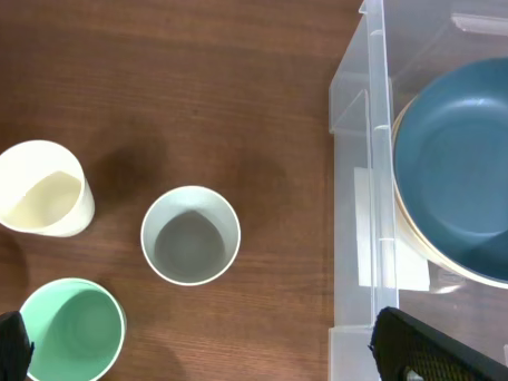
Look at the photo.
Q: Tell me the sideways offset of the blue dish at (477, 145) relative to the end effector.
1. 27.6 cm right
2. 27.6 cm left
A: 1.
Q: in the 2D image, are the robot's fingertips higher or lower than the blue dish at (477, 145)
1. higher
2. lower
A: 2.
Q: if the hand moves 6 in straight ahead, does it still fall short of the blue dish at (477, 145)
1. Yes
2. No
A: 1.
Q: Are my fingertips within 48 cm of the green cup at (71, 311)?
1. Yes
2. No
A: 1.
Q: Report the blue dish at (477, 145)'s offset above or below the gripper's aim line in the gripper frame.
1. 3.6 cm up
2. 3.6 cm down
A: 2.
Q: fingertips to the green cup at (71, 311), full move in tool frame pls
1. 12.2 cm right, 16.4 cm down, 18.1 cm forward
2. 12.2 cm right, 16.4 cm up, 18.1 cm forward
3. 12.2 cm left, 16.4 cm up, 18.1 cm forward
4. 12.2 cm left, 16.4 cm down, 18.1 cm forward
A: 4.
